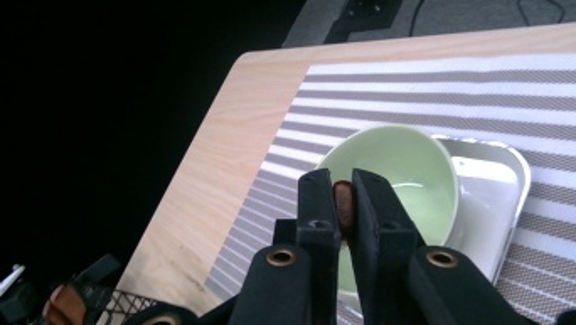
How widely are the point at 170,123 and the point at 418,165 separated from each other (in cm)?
104.6

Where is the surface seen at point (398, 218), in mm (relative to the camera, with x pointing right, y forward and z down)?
(24, 79, 12)

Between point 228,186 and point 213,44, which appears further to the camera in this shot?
point 213,44

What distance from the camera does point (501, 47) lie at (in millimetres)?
307

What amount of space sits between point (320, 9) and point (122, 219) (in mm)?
1273

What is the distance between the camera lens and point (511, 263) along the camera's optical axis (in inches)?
9.12

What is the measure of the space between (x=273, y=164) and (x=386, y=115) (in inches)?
5.88

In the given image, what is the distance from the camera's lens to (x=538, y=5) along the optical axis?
1.059m

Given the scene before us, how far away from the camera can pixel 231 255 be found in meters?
0.420

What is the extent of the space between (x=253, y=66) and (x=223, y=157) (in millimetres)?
161

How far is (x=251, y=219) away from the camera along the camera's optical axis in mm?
424

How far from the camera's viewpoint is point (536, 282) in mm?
218

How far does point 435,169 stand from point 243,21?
1194 mm

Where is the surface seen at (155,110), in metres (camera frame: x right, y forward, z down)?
(-0.409, 1.154, -0.161)

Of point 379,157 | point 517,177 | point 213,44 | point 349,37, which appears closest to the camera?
point 517,177

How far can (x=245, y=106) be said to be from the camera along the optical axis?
54.5 centimetres

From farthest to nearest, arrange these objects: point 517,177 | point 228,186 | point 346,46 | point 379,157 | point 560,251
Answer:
1. point 228,186
2. point 346,46
3. point 379,157
4. point 517,177
5. point 560,251

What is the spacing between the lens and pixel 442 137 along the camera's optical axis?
0.948 feet

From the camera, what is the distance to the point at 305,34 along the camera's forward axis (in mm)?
1731

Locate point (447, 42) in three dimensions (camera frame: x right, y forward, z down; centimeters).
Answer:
(15.3, 34.8, -11.5)

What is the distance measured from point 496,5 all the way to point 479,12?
0.051 meters

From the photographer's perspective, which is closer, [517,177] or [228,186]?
[517,177]

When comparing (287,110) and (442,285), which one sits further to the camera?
(287,110)
